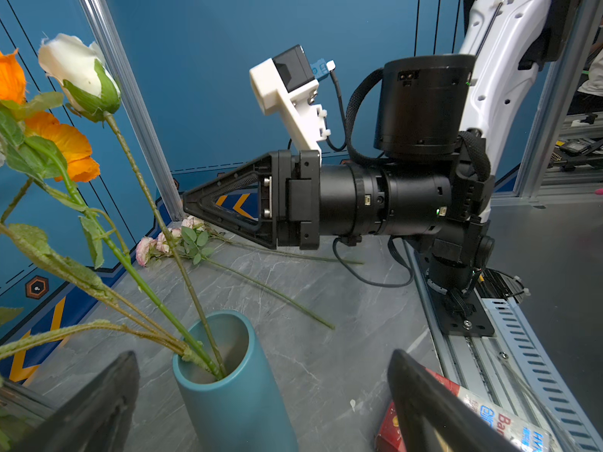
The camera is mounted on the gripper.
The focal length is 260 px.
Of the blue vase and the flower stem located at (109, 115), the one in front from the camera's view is the flower stem.
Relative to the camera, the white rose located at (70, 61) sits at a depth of 15 centimeters.
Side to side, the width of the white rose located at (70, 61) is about 3 centimeters.
